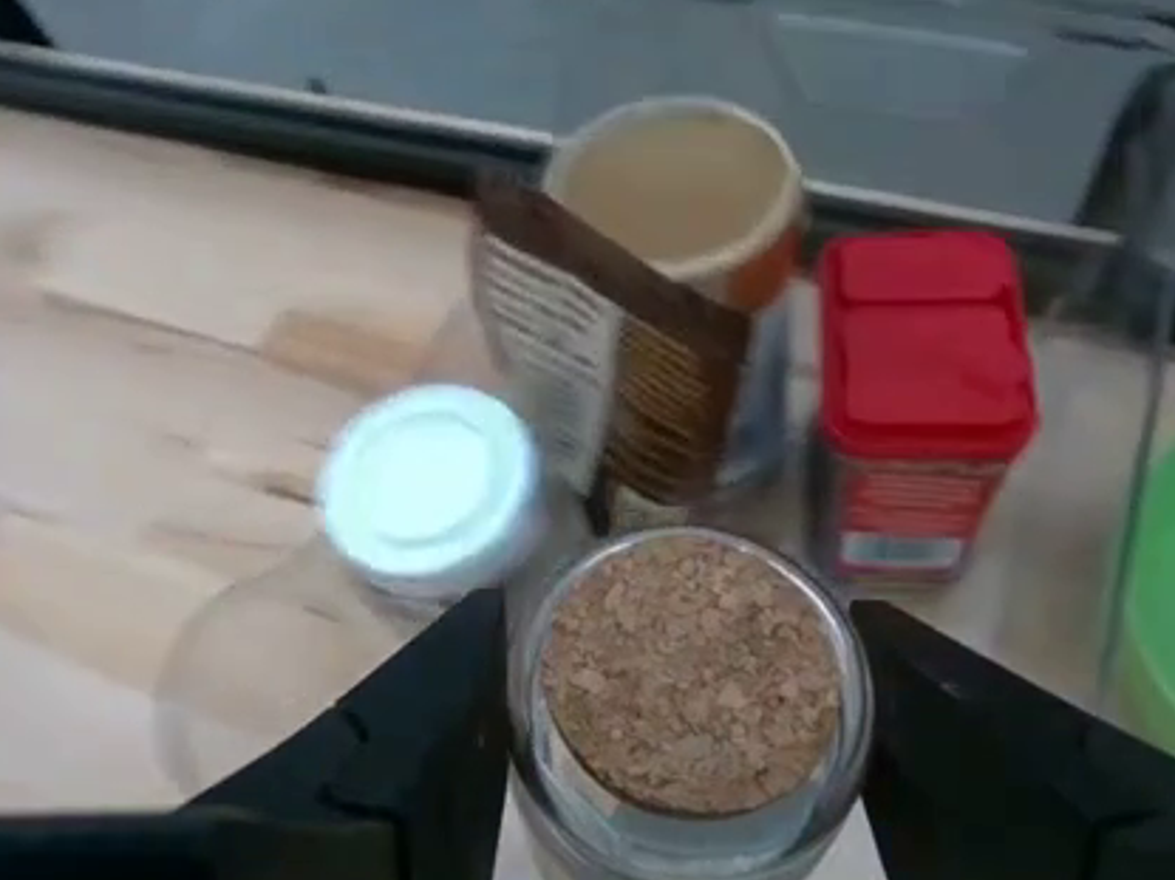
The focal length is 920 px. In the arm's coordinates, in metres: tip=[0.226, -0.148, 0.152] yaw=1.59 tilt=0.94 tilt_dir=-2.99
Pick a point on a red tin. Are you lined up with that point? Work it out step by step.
Red tin: pixel (921, 391)
Going straight down, the gripper lands at: (689, 637)
Error right in the picture ~ 0.050 m
Error up in the picture ~ 0.089 m
Picture right, in the arm's axes = (cos(yaw), sin(yaw)) = (cos(1.59), sin(1.59)) = (-0.019, 1.000)
Picture up, in the arm's axes = (-sin(yaw), cos(yaw)) = (-1.000, -0.019)
Move = error right * picture right + error up * picture up = 0.050 * (-0.019, 1.000) + 0.089 * (-1.000, -0.019) = (-0.090, 0.048) m
Goal = tip + move = (0.226, -0.148) + (-0.090, 0.048) = (0.136, -0.100) m
Length of the move = sqrt((-0.090)**2 + 0.048**2) = 0.102 m
Lined up (within 0.02 m)? 0.102 >= 0.02, so no
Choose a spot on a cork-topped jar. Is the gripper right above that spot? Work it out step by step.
Cork-topped jar: pixel (689, 708)
Going straight down, the gripper lands at: (689, 637)
Error right in the picture ~ 0.001 m
Error up in the picture ~ -0.013 m
Picture right, in the arm's axes = (cos(yaw), sin(yaw)) = (cos(1.59), sin(1.59)) = (-0.019, 1.000)
Picture up, in the arm's axes = (-sin(yaw), cos(yaw)) = (-1.000, -0.019)
Move = error right * picture right + error up * picture up = 0.001 * (-0.019, 1.000) + (-0.013) * (-1.000, -0.019) = (0.013, 0.001) m
Goal = tip + move = (0.226, -0.148) + (0.013, 0.001) = (0.239, -0.147) m
Length of the move = sqrt(0.013**2 + 0.001**2) = 0.013 m
Lined up (within 0.02 m)? 0.013 < 0.02, so yes
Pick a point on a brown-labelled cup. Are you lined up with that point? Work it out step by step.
Brown-labelled cup: pixel (683, 185)
Going straight down, the gripper lands at: (689, 637)
Error right in the picture ~ 0.000 m
Error up in the picture ~ 0.128 m
Picture right, in the arm's axes = (cos(yaw), sin(yaw)) = (cos(1.59), sin(1.59)) = (-0.019, 1.000)
Picture up, in the arm's axes = (-sin(yaw), cos(yaw)) = (-1.000, -0.019)
Move = error right * picture right + error up * picture up = 0.000 * (-0.019, 1.000) + 0.128 * (-1.000, -0.019) = (-0.128, -0.002) m
Goal = tip + move = (0.226, -0.148) + (-0.128, -0.002) = (0.098, -0.150) m
Length of the move = sqrt((-0.128)**2 + (-0.002)**2) = 0.128 m
Lined up (within 0.02 m)? 0.128 >= 0.02, so no
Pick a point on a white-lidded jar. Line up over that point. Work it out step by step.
White-lidded jar: pixel (426, 490)
Going straight down, the gripper lands at: (689, 637)
Error right in the picture ~ -0.056 m
Error up in the picture ~ 0.056 m
Picture right, in the arm's axes = (cos(yaw), sin(yaw)) = (cos(1.59), sin(1.59)) = (-0.019, 1.000)
Picture up, in the arm's axes = (-sin(yaw), cos(yaw)) = (-1.000, -0.019)
Move = error right * picture right + error up * picture up = -0.056 * (-0.019, 1.000) + 0.056 * (-1.000, -0.019) = (-0.055, -0.057) m
Goal = tip + move = (0.226, -0.148) + (-0.055, -0.057) = (0.171, -0.205) m
Length of the move = sqrt((-0.055)**2 + (-0.057)**2) = 0.079 m
Lined up before the move (within 0.02 m)? 0.079 >= 0.02, so no
